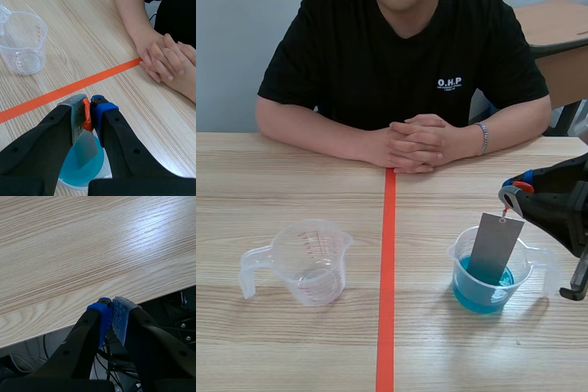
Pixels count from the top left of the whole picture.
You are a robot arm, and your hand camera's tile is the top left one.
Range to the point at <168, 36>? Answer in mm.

Around 360mm

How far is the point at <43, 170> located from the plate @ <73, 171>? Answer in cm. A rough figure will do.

Around 18cm

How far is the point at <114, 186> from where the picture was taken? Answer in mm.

Around 44mm

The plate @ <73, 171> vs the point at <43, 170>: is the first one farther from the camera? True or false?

True

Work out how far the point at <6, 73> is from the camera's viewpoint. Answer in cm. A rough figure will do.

Around 32cm

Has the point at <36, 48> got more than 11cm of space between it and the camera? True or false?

True

